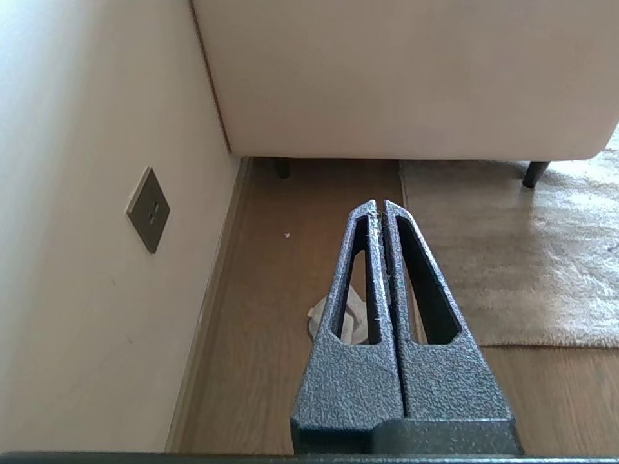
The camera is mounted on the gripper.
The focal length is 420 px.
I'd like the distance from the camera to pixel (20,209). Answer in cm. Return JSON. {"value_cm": 35.4}
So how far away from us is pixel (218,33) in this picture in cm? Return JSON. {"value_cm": 75.4}
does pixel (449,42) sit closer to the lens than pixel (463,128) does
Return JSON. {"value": true}
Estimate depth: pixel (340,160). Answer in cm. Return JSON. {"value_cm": 116.3}
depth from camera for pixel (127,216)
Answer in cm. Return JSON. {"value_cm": 52.2}
